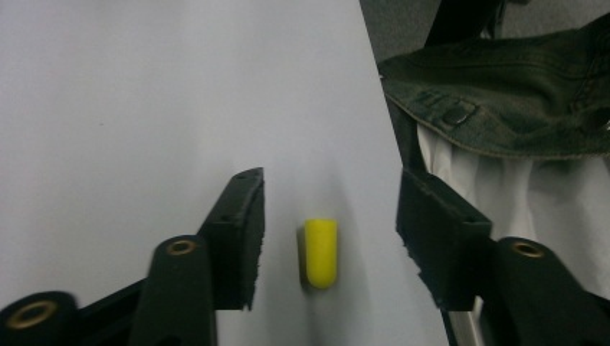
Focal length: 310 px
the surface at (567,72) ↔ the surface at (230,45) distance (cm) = 29.5
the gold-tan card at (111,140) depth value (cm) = Not in view
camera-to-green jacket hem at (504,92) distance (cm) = 29.1
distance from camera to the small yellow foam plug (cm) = 11.7
